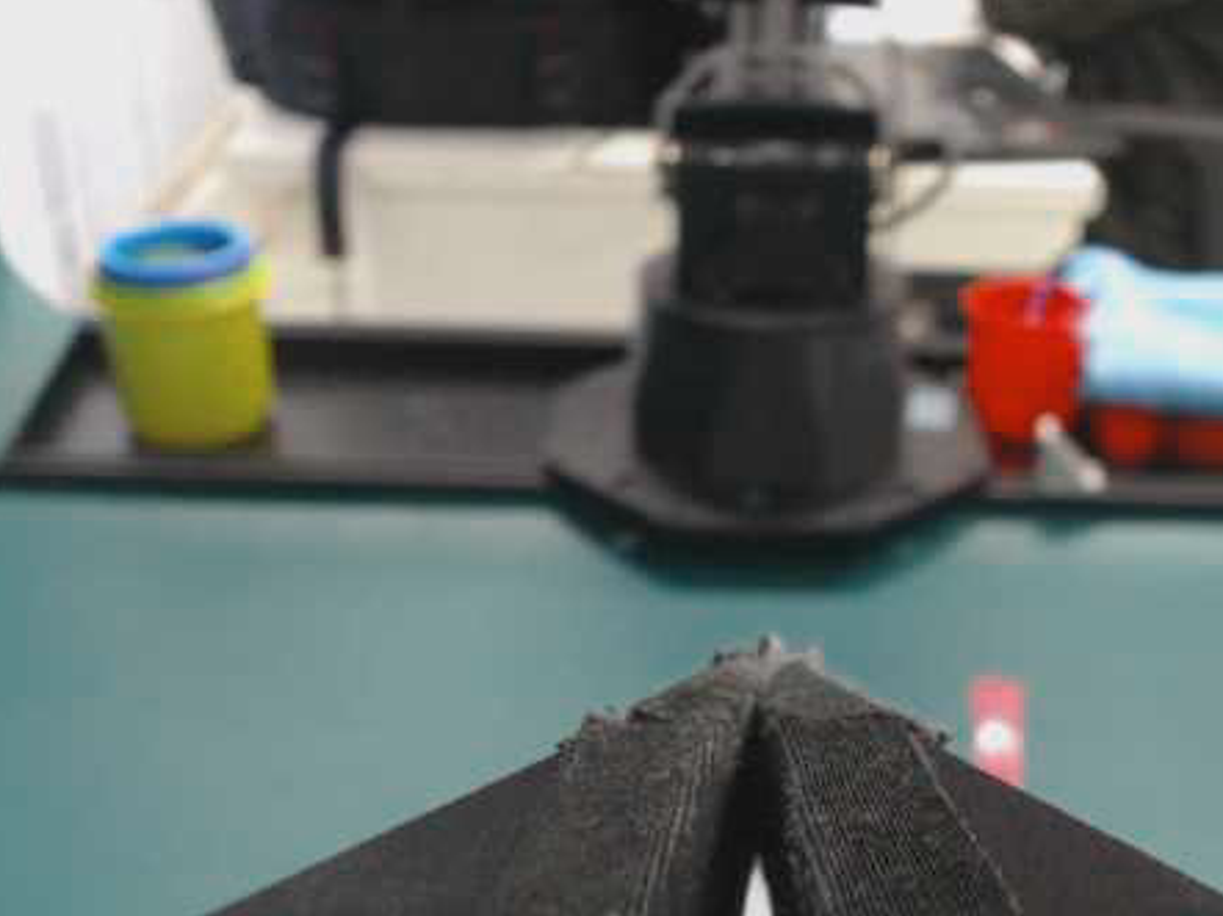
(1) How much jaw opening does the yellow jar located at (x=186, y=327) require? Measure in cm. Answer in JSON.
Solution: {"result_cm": 7.5}
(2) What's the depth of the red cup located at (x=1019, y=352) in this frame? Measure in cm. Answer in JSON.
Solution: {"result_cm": 84.5}
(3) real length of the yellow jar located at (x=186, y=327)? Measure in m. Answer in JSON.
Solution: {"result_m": 0.114}
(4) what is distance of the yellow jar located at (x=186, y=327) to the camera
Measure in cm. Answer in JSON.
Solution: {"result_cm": 81.7}
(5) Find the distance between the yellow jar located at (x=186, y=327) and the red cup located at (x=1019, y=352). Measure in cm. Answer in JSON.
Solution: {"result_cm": 39.2}
